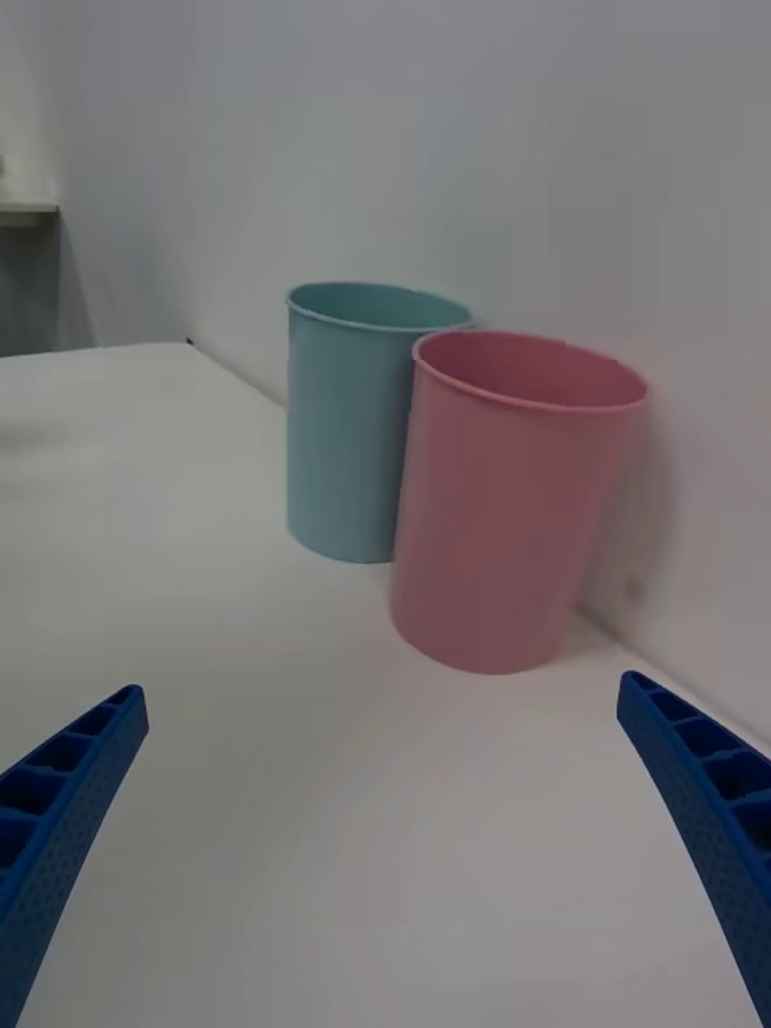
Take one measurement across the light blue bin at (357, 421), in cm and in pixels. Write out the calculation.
Actual size ~ 26.4 cm
Edge pixels: (376, 563), (380, 285)
Size in the image = sqrt((380 - 376)**2 + (563 - 285)**2) = 278 px
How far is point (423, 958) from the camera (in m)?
0.310
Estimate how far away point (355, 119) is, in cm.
64.1
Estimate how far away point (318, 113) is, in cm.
68.5
